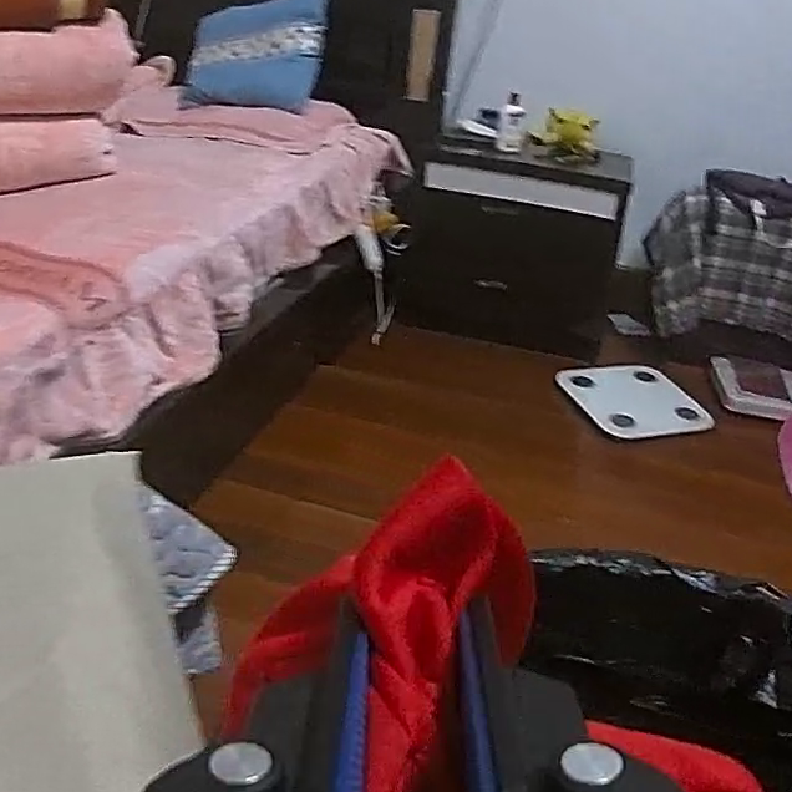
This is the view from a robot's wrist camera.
in this photo, which way does the black nightstand at (521,242) have to slide to end up at the plaid bag at (770,267): right or left?
Answer: right
In the wrist camera's frame, what's the left/right, up/down and forward/back translation from the plaid bag at (770,267) to the black-lined trash bin at (757,628)? (Unit: cm) No need to be exact.
Answer: left: 68, then down: 51, then back: 132
Centring the white scale at (639,400) horizontally in the frame: does it need to travel right or left?
Answer: left
